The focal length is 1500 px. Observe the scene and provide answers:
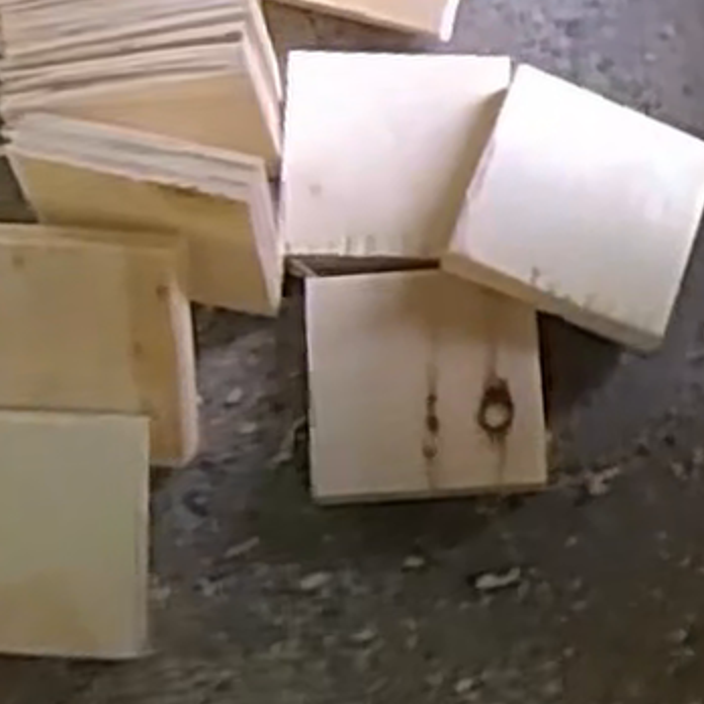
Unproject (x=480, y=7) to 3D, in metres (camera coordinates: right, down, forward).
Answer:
(0.045, -0.119, 0.526)

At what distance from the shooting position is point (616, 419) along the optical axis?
482 mm

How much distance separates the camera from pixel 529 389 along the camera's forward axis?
474mm

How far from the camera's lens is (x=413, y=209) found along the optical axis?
49.2 centimetres

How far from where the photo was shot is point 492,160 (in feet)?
1.58

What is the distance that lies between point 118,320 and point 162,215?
3.4 centimetres

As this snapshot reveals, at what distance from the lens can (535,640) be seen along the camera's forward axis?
18.39 inches

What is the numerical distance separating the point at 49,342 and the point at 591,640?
0.19 metres

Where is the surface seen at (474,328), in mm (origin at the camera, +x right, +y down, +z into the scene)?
(39, -7, 478)

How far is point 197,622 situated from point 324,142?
0.527 feet

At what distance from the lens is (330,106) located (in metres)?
0.50

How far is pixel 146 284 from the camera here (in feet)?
1.50

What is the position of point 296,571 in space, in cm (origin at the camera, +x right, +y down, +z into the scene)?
(-1.8, 7.0, 48.1)

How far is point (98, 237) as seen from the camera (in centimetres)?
46.0

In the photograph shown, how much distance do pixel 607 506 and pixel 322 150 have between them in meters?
0.15

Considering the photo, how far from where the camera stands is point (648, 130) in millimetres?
488

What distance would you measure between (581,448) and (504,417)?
30 millimetres

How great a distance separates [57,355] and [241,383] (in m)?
0.06
